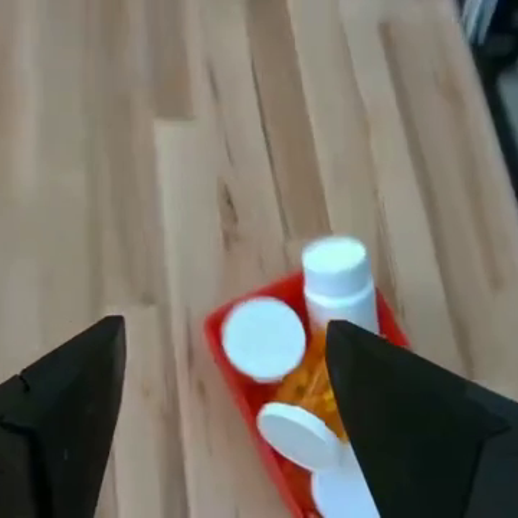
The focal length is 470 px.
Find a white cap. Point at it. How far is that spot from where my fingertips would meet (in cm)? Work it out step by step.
Where the fingertips would meet: pixel (233, 344), depth ≈ 11.0 cm
White cap: pixel (262, 328), depth ≈ 25.8 cm
Forward = object depth - fingertip depth = 25.8 - 11.0 = 14.8 cm
Right of the fingertips ≈ 3.0 cm
Down from the fingertips ≈ 1.7 cm
Straight-line distance = √(forward² + right² + down²) = √(14.8² + 3.0² + 1.7²) = 15.2 cm
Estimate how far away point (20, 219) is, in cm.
31.8
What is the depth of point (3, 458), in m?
0.049
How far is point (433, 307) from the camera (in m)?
0.364
